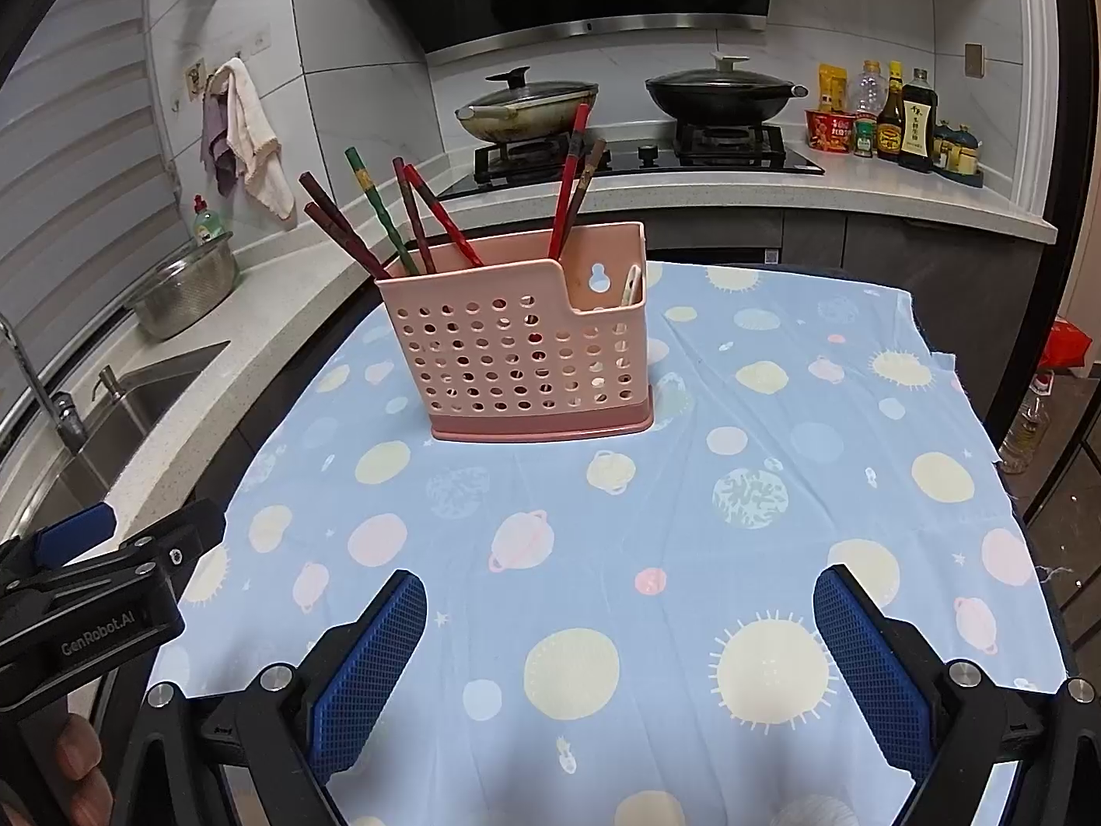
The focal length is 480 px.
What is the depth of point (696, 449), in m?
0.351
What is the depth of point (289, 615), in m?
0.265
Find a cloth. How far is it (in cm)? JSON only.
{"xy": [257, 176], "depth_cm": 63.0}
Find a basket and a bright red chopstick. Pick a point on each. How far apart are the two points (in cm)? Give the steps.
Basket: at (521, 348), depth: about 32.1 cm
Bright red chopstick: at (581, 113), depth: about 26.5 cm
Gap in the image plane: about 15.9 cm
Depth gap = 32.1 - 26.5 = 5.6 cm
Distance = sqrt(gap in the image plane^2 + depth gap^2) = sqrt(15.9^2 + 5.6^2) = 16.9 cm
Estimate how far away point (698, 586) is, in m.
0.271
